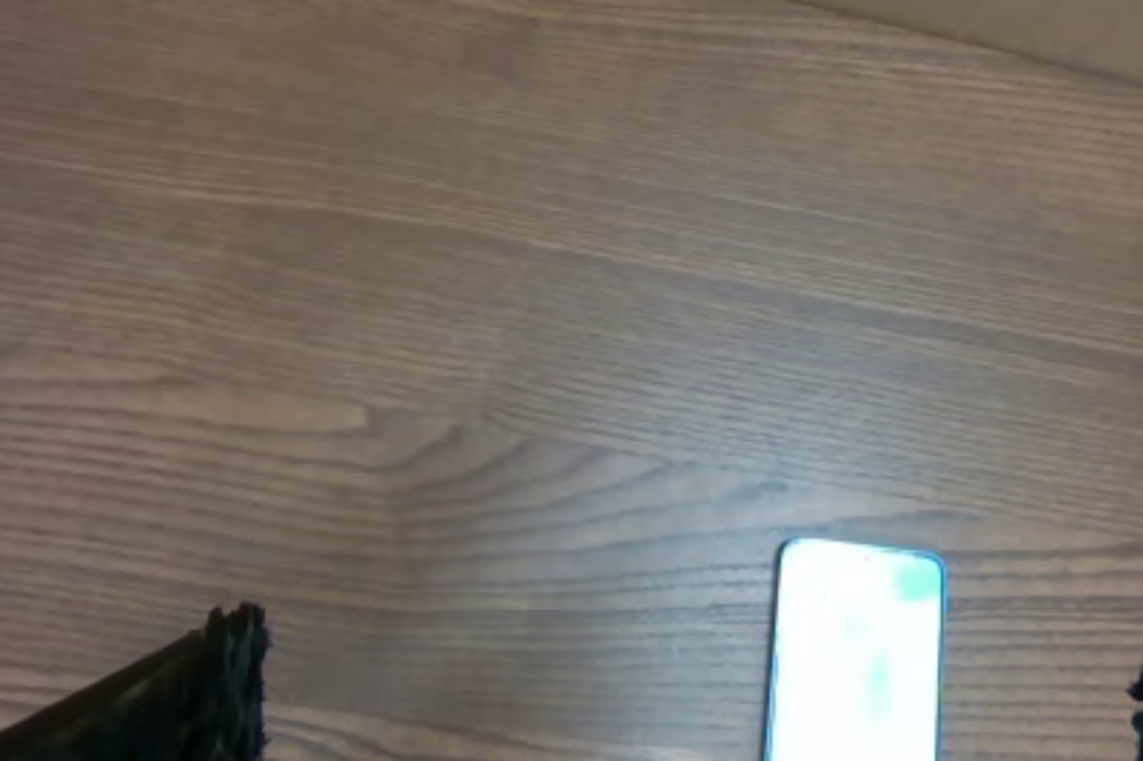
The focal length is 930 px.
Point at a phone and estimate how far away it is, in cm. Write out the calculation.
Location: (859, 597)
Edges: (770, 700), (938, 706)
Apparent size = √((938 − 770)² + (706 − 700)²) = 168 px
True size ≈ 7.3 cm
Distance = focal length × true size ÷ apparent size = 930 × 7.3 ÷ 168 = 40.4 cm
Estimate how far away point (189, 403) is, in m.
0.387
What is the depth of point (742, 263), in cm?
44.6
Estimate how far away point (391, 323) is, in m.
0.411
